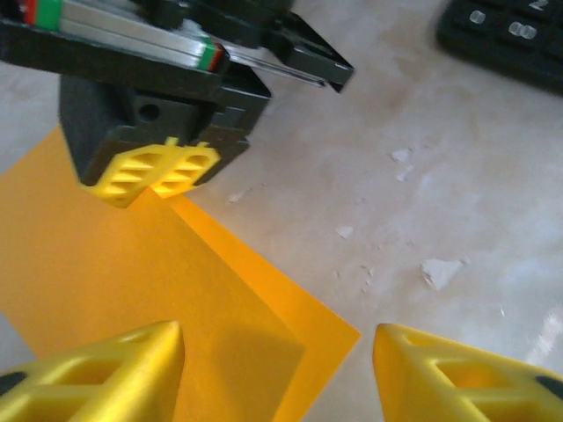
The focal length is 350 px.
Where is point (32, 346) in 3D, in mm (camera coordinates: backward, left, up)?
(-154, 110, -60)

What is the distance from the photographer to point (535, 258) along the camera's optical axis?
142 millimetres

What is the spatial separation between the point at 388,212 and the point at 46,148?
187 mm

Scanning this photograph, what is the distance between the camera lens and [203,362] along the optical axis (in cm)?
14.3

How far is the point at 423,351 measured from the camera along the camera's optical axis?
7.4 cm

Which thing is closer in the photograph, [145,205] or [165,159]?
[165,159]

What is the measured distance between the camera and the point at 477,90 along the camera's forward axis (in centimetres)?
17.4

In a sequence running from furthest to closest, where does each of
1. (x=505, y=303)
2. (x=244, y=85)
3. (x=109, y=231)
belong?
(x=109, y=231) → (x=505, y=303) → (x=244, y=85)

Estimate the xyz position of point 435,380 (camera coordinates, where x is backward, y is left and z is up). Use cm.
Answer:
(-6.3, -2.9, -3.0)

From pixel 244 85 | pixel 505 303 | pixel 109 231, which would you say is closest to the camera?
pixel 244 85

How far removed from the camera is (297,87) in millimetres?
189

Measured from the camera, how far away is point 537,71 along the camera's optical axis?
16.1cm

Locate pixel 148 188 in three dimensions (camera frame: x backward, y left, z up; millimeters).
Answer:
(-141, 52, 10)

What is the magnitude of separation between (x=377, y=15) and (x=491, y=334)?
178 millimetres

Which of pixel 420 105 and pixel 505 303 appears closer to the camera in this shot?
pixel 505 303

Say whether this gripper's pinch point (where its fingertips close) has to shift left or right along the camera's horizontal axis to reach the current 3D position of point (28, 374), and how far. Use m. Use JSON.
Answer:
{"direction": "left", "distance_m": 0.047}

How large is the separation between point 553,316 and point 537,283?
0.044 feet

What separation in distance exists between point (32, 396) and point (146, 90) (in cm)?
7.3

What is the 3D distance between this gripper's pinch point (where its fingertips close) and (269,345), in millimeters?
52

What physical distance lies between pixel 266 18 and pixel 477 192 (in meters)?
0.12

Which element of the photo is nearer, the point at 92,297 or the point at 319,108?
the point at 92,297

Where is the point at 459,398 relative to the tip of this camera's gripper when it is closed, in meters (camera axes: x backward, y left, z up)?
(0.036, -0.030, 0.003)

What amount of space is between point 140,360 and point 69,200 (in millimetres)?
138

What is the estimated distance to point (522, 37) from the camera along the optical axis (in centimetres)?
16.4

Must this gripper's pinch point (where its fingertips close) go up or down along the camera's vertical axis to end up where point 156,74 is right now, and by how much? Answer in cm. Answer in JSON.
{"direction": "up", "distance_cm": 6.8}

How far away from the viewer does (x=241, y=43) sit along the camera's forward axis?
0.10 metres

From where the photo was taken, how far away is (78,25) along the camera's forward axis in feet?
0.22
